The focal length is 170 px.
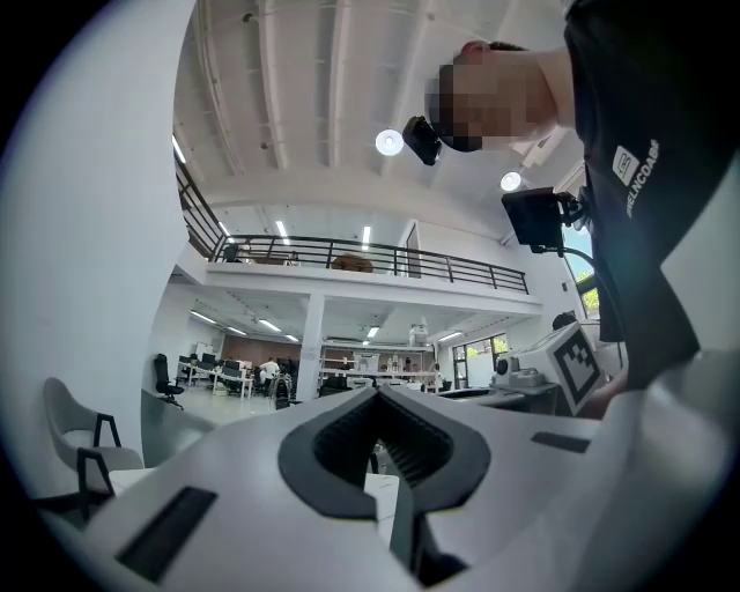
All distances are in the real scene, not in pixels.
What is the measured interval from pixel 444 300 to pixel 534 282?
3.160 metres

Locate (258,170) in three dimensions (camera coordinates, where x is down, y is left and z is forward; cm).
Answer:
(-397.7, 356.5, 405.4)

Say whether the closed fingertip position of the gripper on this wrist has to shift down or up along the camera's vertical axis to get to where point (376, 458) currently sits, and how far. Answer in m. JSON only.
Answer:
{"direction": "down", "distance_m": 1.002}

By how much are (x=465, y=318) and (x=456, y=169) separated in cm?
402.2

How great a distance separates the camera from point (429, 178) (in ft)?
13.863

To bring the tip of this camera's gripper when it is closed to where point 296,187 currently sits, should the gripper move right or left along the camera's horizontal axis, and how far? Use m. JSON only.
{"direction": "left", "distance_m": 2.171}

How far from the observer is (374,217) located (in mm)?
5470

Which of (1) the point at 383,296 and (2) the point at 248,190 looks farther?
(2) the point at 248,190

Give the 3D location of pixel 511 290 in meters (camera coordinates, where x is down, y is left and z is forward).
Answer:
(-0.241, -3.684, 4.002)

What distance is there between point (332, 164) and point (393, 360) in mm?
5174

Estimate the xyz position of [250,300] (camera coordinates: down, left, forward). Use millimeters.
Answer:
(9, 3186, 3939)

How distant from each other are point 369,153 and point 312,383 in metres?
5.412

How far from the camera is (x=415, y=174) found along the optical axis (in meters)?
4.157

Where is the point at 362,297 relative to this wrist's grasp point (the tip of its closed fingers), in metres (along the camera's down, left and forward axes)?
(-0.087, 0.219, 2.932)

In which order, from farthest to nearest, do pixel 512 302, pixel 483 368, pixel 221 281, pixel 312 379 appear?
pixel 483 368
pixel 512 302
pixel 221 281
pixel 312 379

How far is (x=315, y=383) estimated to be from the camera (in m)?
2.453

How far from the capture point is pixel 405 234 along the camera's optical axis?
220.27 inches

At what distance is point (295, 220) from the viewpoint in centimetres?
572.6

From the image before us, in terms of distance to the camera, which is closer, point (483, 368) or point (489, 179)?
point (489, 179)

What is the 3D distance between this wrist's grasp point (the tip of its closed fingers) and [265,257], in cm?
428.6

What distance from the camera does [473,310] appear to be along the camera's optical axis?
3361mm

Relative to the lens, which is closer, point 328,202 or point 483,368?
point 328,202

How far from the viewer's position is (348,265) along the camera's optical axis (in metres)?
3.760

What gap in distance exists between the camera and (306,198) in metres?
4.128

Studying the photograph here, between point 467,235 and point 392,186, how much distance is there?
258.5cm

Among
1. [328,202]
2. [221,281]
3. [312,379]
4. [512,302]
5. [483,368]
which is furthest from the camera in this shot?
[483,368]

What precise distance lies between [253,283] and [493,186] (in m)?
6.455
